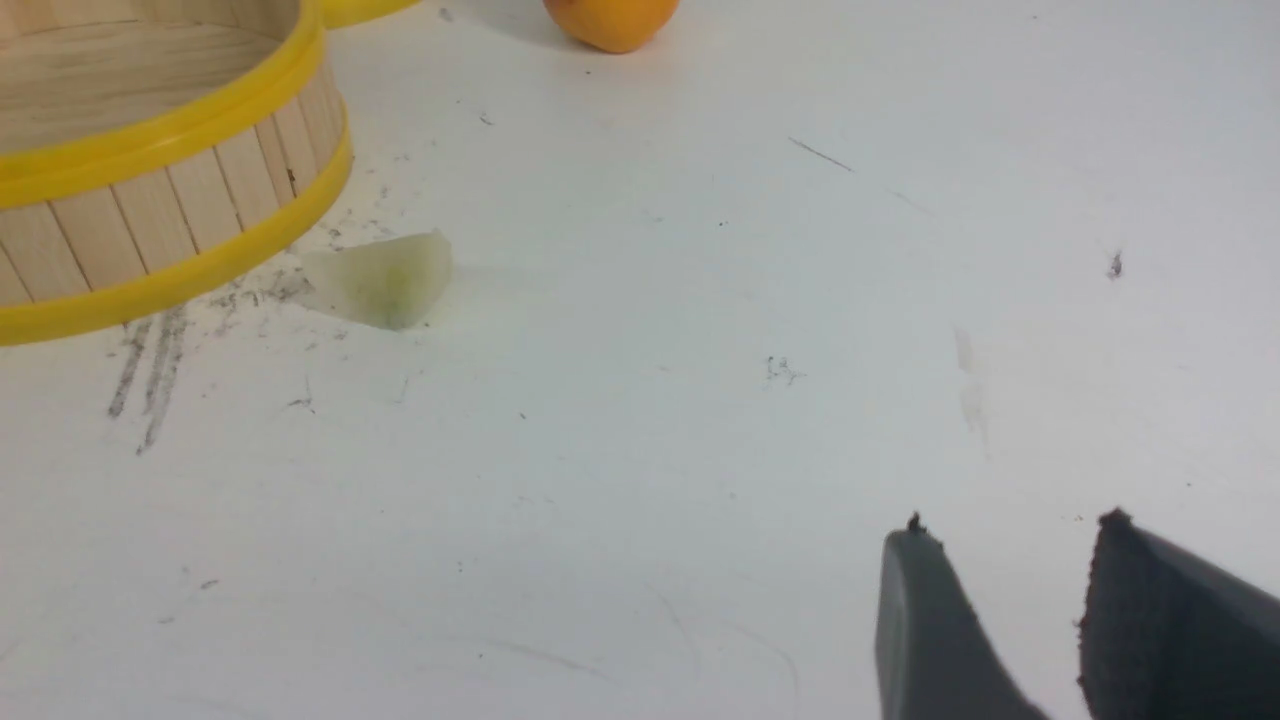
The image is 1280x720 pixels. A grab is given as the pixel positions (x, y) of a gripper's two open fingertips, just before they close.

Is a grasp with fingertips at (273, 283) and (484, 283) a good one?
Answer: No

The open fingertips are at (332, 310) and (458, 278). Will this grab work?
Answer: No

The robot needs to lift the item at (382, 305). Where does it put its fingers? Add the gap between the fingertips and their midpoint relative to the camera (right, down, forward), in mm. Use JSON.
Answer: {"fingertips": [[326, 326], [488, 263]], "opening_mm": 64, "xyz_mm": [-92, -31, 336]}

